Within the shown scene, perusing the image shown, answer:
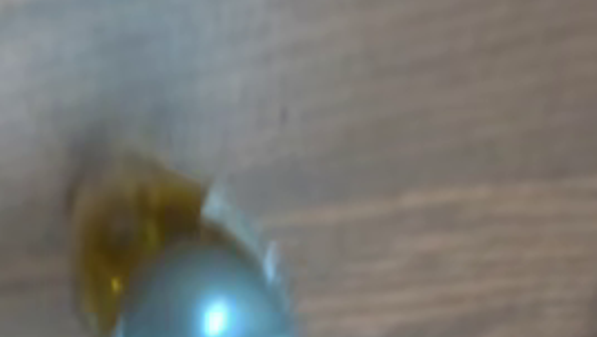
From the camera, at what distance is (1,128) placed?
0.854ft

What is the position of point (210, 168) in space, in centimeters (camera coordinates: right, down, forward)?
(-3.5, 0.0, 28.3)

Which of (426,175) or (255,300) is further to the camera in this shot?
(426,175)

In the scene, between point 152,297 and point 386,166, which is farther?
point 386,166

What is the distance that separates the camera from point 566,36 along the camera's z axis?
0.32 metres

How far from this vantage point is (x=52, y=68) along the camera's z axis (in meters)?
0.27

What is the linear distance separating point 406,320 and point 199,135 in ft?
0.38

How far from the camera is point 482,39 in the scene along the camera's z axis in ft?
1.02

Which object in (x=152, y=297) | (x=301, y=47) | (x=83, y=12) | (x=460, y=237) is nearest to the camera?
(x=152, y=297)

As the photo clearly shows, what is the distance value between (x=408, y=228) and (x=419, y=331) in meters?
0.04

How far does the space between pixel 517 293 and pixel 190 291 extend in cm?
23.1

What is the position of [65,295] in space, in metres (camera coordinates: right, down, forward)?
(-0.090, 0.049, 0.269)

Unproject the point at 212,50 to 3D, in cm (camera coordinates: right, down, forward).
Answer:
(-3.4, -4.5, 28.2)

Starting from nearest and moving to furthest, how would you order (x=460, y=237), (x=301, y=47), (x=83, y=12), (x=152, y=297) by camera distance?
(x=152, y=297)
(x=83, y=12)
(x=301, y=47)
(x=460, y=237)

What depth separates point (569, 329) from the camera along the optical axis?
0.33 m

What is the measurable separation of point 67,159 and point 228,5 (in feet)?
0.28

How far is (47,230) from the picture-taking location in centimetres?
26.6

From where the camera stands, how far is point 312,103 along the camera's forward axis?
0.29m

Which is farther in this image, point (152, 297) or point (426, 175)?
point (426, 175)

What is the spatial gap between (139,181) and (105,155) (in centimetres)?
1.6

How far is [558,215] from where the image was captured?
32.5 cm

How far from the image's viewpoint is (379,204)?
30.3 centimetres

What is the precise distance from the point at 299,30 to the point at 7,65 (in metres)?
0.11
